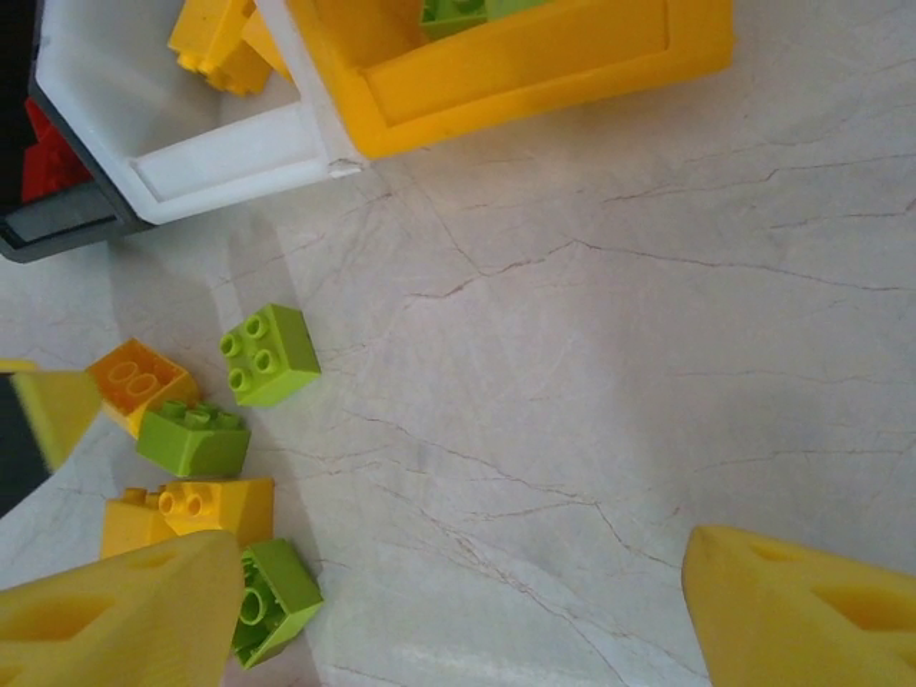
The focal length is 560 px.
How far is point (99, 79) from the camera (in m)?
0.23
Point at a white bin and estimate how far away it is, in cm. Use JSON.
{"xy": [189, 149], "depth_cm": 22.4}
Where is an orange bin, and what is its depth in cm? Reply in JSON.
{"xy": [408, 92], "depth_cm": 17.9}
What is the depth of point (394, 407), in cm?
21.6
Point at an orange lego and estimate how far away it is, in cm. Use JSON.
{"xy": [135, 378], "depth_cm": 25.4}
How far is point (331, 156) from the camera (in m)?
0.20
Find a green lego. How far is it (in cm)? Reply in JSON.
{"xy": [268, 351], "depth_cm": 21.9}
